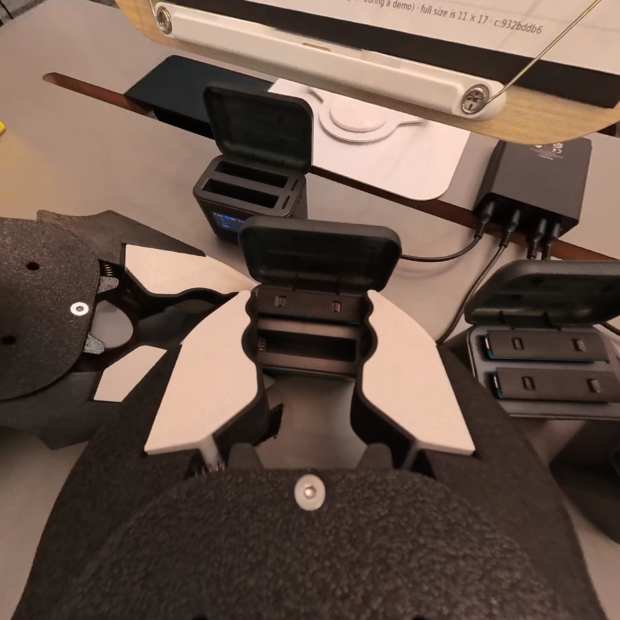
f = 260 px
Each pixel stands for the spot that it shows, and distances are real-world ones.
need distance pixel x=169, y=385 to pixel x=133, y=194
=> 25.5 cm
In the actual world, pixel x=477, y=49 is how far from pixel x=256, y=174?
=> 14.2 cm
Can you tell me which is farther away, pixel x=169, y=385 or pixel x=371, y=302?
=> pixel x=371, y=302
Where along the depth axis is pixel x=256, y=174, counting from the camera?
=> 19.7 cm
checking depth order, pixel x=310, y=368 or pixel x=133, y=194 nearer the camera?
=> pixel x=310, y=368
